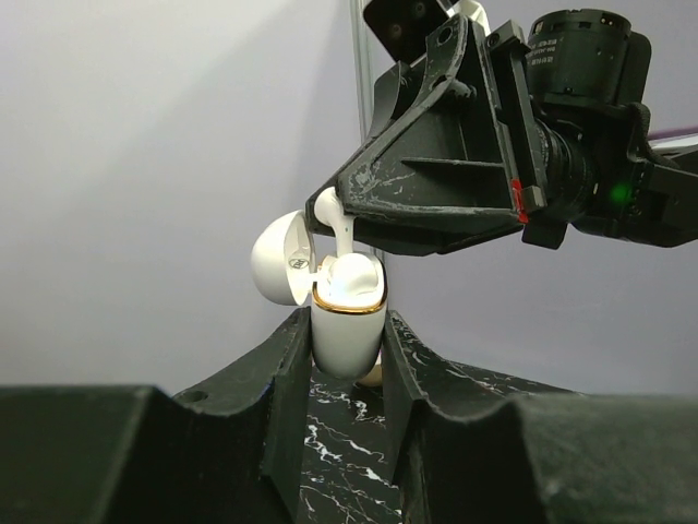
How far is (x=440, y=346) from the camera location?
3.395 feet

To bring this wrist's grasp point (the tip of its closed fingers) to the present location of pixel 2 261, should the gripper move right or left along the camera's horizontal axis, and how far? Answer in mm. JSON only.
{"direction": "left", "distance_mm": 453}

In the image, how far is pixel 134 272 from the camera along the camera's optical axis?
0.675 m

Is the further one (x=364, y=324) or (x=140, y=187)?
(x=140, y=187)

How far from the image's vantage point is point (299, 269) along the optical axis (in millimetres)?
123

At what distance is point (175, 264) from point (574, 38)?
25.90 inches

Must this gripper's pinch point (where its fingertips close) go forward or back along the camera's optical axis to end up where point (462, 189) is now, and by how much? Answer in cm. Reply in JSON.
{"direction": "forward", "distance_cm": 3.1}

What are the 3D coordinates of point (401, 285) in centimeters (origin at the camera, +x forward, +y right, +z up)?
(107.5, 12.9, -4.9)

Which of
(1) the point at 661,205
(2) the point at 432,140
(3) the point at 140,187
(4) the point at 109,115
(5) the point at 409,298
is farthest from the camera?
(5) the point at 409,298

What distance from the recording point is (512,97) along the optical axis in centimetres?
19.8

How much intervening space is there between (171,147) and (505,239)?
0.648 metres

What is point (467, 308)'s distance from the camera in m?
0.957

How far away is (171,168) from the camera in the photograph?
70.2 cm

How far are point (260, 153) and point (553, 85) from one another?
66.6cm

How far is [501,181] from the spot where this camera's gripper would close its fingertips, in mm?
90

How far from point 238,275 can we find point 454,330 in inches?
20.02

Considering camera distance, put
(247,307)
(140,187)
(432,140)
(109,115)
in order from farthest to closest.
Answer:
1. (247,307)
2. (140,187)
3. (109,115)
4. (432,140)

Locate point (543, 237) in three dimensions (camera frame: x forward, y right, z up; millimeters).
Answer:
(280, 128, 19)

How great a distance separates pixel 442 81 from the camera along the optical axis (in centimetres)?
18.4

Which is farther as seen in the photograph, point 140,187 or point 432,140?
point 140,187

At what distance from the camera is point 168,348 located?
0.729 m

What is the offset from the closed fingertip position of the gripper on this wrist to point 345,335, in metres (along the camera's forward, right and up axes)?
(-0.030, 0.000, 0.000)

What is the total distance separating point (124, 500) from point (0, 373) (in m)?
0.705

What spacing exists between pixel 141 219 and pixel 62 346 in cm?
21.7

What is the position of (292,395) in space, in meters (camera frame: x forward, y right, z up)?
(0.091, -0.012, -0.028)

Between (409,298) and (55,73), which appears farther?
(409,298)

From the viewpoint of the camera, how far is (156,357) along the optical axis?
0.714 metres
